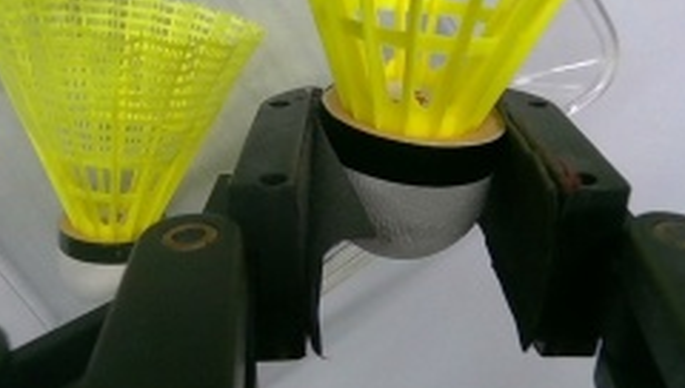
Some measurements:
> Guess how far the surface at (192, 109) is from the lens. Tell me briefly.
The surface at (192, 109) is at a depth of 14.0 cm.
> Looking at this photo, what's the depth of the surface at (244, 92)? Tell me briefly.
The camera is separated from the surface at (244, 92) by 18.5 cm.
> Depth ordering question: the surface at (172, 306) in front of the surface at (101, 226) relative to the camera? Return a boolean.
true
